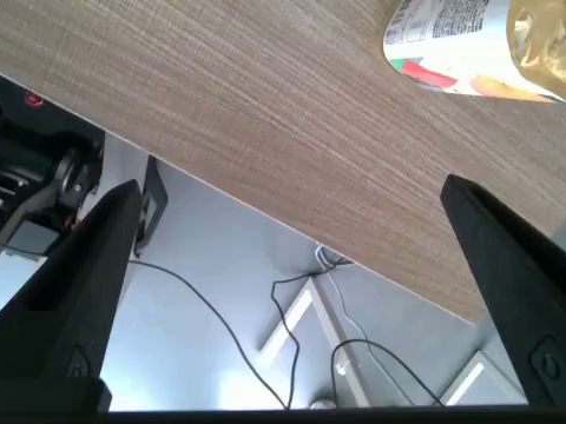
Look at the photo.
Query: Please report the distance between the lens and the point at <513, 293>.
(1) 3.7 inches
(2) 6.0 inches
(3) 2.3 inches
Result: (1)
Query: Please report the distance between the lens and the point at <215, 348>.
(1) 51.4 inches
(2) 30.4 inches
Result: (1)
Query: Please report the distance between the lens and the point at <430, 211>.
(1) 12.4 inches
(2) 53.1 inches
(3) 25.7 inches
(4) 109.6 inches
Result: (1)
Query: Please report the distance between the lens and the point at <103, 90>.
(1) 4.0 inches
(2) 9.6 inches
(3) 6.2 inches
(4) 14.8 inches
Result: (2)
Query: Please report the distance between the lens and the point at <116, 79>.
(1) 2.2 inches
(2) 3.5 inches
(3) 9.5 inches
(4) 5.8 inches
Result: (3)
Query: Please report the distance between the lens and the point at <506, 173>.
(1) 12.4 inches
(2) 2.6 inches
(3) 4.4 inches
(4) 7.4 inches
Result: (1)
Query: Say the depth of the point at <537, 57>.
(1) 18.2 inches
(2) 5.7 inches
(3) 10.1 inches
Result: (2)
